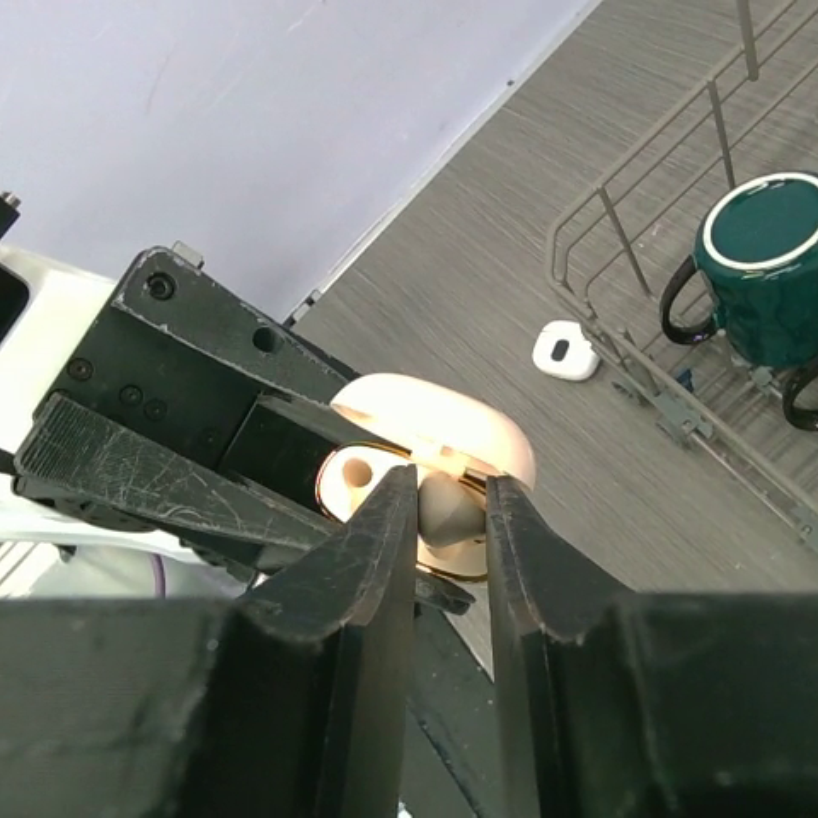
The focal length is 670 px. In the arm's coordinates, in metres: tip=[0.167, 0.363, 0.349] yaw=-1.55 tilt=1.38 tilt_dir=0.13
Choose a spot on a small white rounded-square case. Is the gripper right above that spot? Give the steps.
Small white rounded-square case: pixel (564, 353)
Where the gripper would land: (695, 657)
Error right in the image ~ -0.060 m
Error up in the image ~ 0.218 m
Image right, in the arm's axes = (cos(yaw), sin(yaw)) = (cos(-1.55), sin(-1.55)) = (0.021, -1.000)
Image up, in the arm's axes = (-sin(yaw), cos(yaw)) = (1.000, 0.021)
Move = error right * image right + error up * image up = -0.060 * (0.021, -1.000) + 0.218 * (1.000, 0.021) = (0.217, 0.065) m
Goal = tip + move = (0.167, 0.363) + (0.217, 0.065) = (0.384, 0.428) m
Distance to move = sqrt(0.217**2 + 0.065**2) = 0.227 m
Lined up (within 0.02 m)? 0.227 >= 0.02, so no
